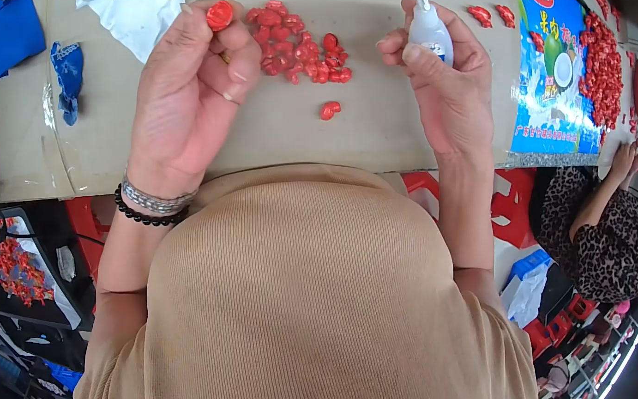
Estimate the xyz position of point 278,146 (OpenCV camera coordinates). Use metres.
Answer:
(-0.037, -0.050, 0.260)

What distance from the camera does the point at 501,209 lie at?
119.9 cm

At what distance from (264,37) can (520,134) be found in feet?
1.180

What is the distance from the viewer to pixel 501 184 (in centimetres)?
122.4

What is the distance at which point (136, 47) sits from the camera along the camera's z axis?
17.5 centimetres

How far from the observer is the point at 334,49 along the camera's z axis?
22.0 cm

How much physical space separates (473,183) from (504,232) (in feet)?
3.115

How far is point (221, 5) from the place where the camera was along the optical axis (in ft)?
0.416

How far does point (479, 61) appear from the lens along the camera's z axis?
175 mm

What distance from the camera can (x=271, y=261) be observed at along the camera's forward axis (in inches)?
7.16

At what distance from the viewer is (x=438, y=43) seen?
6.62 inches

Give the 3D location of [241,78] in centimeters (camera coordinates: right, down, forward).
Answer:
(-4.5, -7.1, 15.2)

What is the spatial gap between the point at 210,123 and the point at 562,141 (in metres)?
0.547

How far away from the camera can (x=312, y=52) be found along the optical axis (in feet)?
0.680

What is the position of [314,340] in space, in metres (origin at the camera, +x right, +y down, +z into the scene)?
(-0.001, 0.083, 0.153)

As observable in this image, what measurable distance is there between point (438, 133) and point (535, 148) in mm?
274

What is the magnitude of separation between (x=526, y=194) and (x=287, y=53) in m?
1.017
